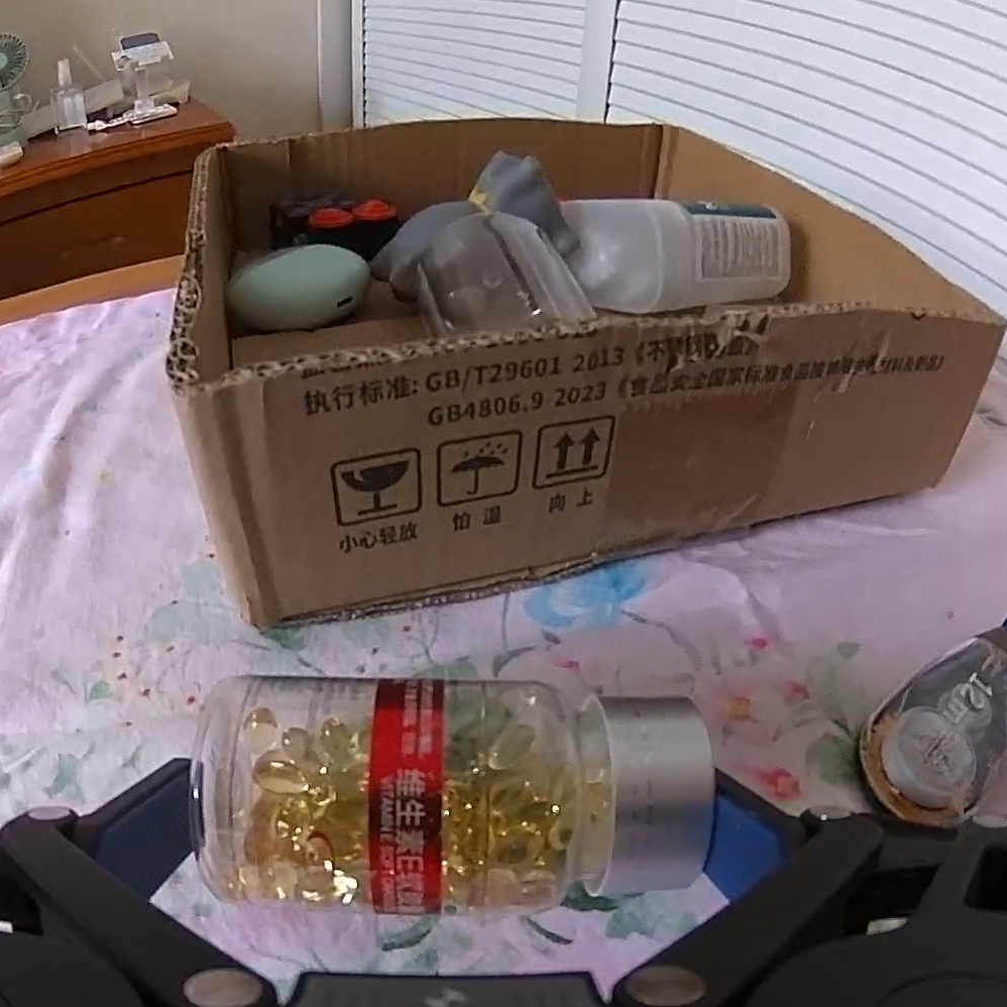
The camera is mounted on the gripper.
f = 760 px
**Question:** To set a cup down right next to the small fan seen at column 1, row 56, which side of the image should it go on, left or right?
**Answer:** Left

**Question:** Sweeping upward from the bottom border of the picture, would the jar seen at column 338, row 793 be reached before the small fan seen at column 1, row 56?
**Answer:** Yes

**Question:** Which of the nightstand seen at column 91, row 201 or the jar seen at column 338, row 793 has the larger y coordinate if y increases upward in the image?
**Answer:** The nightstand

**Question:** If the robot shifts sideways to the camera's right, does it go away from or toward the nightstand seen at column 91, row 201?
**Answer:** Away from

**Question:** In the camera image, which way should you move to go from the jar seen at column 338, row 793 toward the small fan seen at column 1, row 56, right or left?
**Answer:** Left

